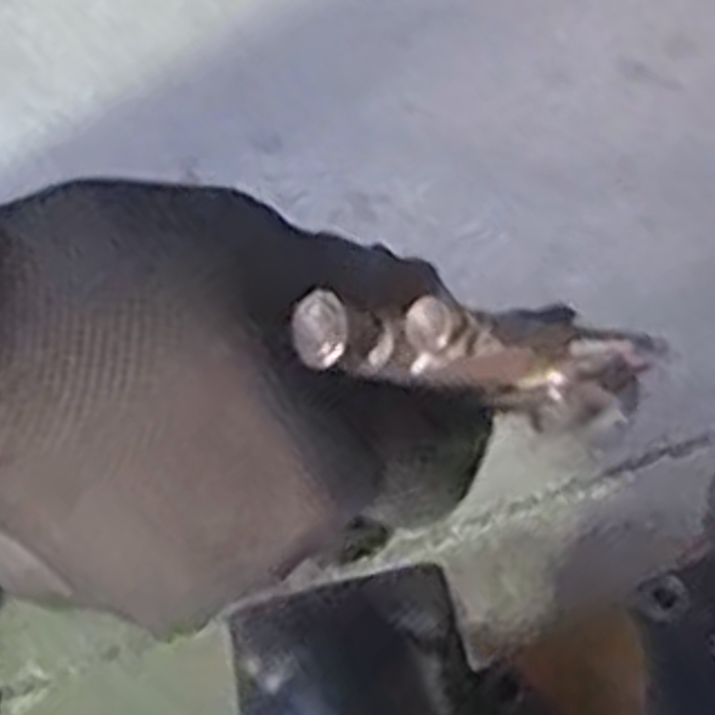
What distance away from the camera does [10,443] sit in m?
0.295

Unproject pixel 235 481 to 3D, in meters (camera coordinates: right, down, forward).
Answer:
(-0.025, 0.025, 0.300)

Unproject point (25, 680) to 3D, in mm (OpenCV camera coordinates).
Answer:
(-159, 154, 710)

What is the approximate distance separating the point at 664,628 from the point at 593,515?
6.59 inches

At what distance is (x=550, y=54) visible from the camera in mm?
974

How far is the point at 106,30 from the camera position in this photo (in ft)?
3.345

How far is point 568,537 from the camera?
73.4cm

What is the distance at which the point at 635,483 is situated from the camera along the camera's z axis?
0.748 meters

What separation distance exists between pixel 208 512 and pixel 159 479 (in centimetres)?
1.3

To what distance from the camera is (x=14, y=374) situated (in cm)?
29.1

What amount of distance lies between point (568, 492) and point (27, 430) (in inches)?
19.38

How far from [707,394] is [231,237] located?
522mm

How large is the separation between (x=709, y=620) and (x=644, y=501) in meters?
0.173

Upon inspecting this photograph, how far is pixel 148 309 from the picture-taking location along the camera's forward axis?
29.7 cm

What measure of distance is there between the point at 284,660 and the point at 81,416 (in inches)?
8.24

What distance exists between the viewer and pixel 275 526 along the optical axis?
0.304m

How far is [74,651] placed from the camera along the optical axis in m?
0.722

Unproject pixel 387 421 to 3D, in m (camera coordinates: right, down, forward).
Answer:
(0.007, 0.014, 0.316)
